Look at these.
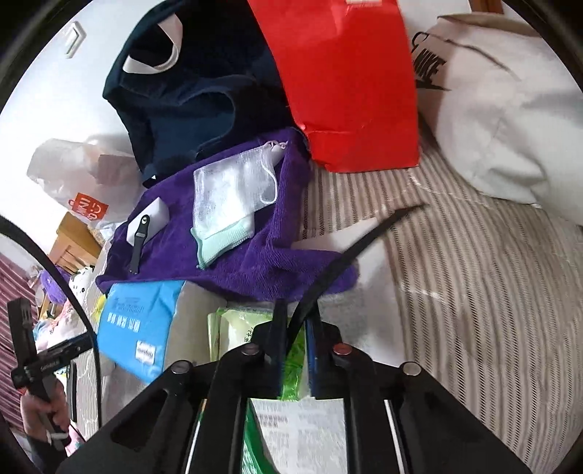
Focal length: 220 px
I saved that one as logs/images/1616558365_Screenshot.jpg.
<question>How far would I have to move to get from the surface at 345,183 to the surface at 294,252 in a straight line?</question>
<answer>Best guess: 4.3 in.</answer>
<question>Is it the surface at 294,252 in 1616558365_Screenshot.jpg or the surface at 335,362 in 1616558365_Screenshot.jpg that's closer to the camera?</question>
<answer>The surface at 335,362 in 1616558365_Screenshot.jpg is nearer the lens.</answer>
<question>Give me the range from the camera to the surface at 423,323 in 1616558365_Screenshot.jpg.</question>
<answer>Looks like 4.9 in.</answer>
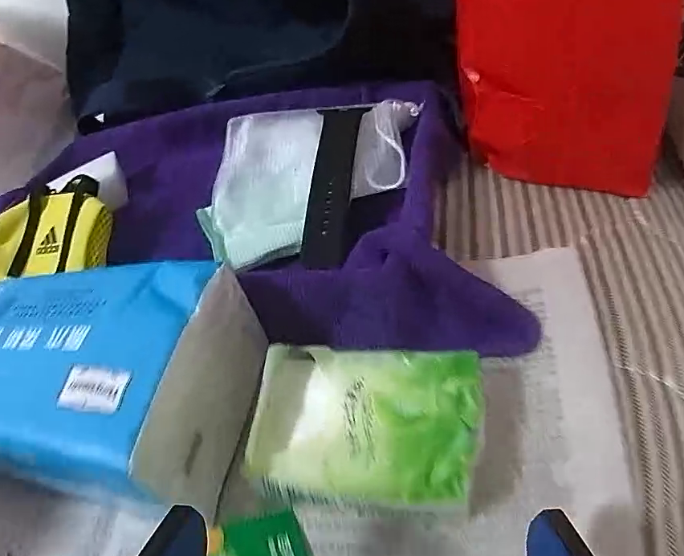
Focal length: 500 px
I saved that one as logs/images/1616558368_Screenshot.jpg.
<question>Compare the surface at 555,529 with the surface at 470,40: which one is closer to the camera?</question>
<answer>The surface at 555,529 is nearer.</answer>
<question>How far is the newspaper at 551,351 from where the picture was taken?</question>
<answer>Close to 7.2 in.</answer>
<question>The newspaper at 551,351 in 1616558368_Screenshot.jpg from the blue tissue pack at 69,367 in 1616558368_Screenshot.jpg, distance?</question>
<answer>7.0 in</answer>
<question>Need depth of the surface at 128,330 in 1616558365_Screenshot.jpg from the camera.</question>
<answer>I'd say 5.6 in.</answer>
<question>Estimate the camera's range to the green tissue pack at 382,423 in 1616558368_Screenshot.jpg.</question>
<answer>The green tissue pack at 382,423 in 1616558368_Screenshot.jpg sits about 5.8 in away.</answer>
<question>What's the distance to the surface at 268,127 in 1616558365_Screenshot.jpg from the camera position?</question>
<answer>Estimated at 10.4 in.</answer>
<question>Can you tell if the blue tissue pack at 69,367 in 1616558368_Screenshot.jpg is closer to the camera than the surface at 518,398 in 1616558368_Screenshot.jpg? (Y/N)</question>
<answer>Y</answer>
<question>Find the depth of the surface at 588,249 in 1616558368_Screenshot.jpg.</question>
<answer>9.0 in, roughly.</answer>
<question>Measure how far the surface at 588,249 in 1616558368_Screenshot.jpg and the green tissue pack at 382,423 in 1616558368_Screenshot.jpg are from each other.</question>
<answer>Estimated: 6.0 in.</answer>
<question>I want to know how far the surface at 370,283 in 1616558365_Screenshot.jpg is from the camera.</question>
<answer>It's about 6.0 in away.</answer>
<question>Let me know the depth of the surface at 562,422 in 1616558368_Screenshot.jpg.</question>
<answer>Depth: 6.3 in.</answer>
